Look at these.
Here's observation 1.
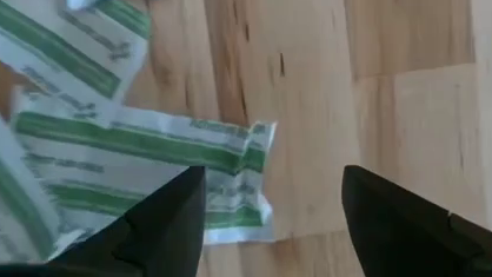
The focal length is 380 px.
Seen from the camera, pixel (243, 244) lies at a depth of five inches.
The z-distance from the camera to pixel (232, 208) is five inches.
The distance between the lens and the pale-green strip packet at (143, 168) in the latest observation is five inches.
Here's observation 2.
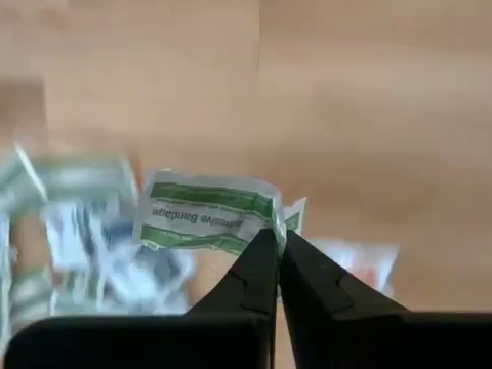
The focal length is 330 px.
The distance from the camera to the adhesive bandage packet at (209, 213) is four inches.
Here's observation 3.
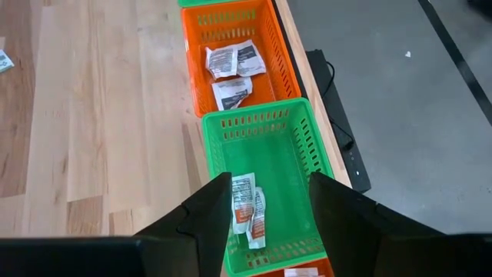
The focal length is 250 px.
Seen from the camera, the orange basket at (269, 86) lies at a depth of thirteen inches.
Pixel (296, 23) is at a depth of fifty-eight inches.
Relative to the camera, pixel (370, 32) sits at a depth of fifty-eight inches.
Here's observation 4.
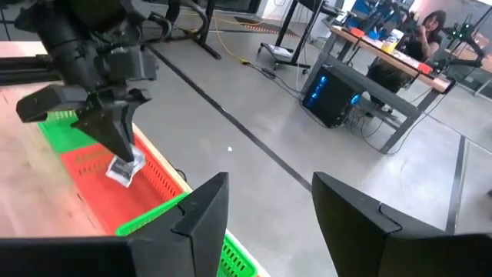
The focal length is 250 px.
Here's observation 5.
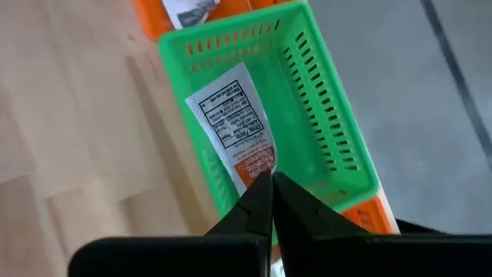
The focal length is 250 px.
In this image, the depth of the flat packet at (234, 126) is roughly four inches.
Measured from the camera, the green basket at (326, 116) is eight inches away.
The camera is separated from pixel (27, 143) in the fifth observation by eight inches.
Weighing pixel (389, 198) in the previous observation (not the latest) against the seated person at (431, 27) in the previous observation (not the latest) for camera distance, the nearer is pixel (389, 198) in the previous observation (not the latest).
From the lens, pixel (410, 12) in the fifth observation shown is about fifty-three inches away.
